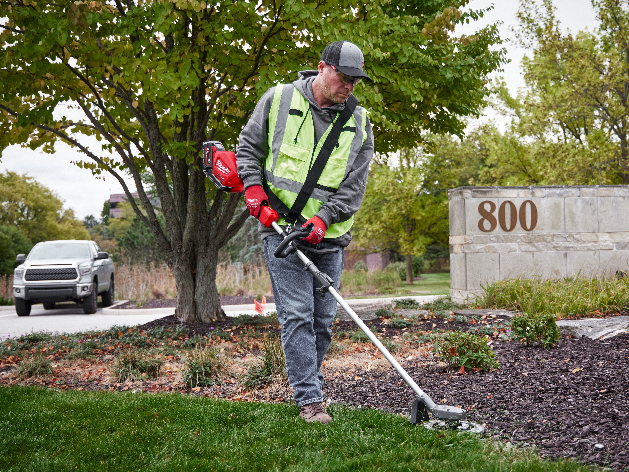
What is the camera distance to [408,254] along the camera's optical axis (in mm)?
20924

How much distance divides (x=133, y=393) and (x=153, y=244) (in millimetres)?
15864

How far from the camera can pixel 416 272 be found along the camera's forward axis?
1013 inches

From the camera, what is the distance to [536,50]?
18.3 m

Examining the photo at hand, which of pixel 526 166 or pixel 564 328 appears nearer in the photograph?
pixel 564 328

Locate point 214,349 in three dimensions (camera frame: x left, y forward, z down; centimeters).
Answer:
(93, 512, 106)

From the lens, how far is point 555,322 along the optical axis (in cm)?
527

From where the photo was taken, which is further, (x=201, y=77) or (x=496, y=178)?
(x=496, y=178)

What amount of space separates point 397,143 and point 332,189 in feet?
18.5

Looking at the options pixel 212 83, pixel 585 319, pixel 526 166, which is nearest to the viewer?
pixel 585 319

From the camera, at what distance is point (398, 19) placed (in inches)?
261

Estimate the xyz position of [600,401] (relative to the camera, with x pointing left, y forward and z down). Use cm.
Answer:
(-163, 303, 94)

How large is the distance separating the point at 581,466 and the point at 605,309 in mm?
5158

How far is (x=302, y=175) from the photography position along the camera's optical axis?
126 inches

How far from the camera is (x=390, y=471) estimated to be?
2306 mm

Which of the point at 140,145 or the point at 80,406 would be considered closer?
the point at 80,406

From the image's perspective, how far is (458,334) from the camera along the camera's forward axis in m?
4.35

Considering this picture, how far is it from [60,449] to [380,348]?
1749 millimetres

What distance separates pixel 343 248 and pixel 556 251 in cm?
668

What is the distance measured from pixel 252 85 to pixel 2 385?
4.31 m

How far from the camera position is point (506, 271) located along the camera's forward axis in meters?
8.84

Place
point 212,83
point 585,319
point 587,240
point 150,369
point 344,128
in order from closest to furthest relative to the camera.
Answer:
point 344,128 < point 150,369 < point 585,319 < point 212,83 < point 587,240

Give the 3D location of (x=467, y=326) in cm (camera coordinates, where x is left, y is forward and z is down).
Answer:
(-191, 671, 113)
